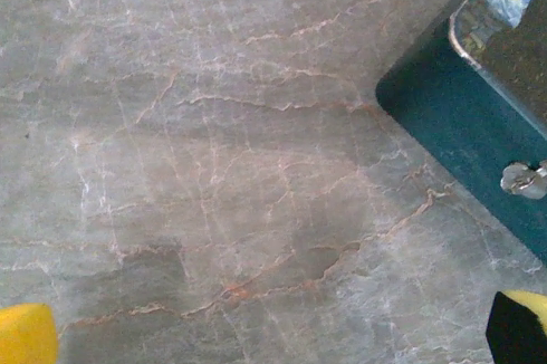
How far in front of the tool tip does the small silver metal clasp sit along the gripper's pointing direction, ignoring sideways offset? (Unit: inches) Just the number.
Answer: 4.4
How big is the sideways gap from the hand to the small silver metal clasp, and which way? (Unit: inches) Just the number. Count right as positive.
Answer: 5.0
